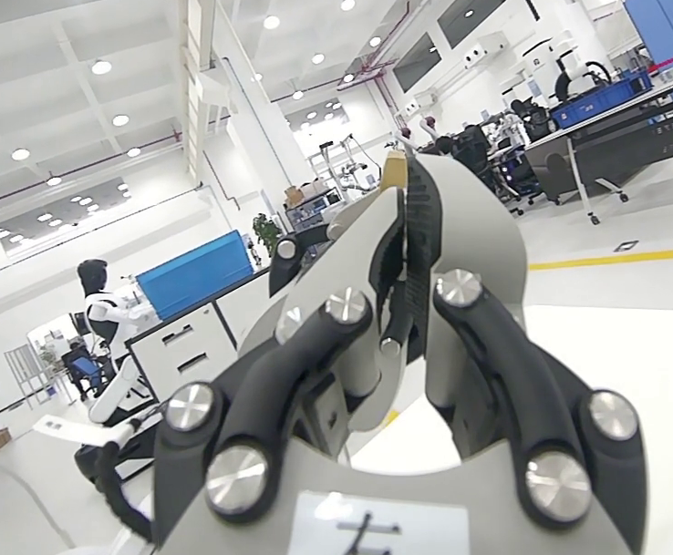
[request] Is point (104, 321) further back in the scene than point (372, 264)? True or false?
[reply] True
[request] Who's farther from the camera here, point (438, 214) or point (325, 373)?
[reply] Point (438, 214)
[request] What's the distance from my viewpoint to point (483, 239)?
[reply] ~11.8 cm
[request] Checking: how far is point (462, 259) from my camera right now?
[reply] ~11.7 cm
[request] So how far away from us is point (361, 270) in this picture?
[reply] ~11.7 cm
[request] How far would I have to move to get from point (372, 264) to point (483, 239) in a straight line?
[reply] ~3.2 cm
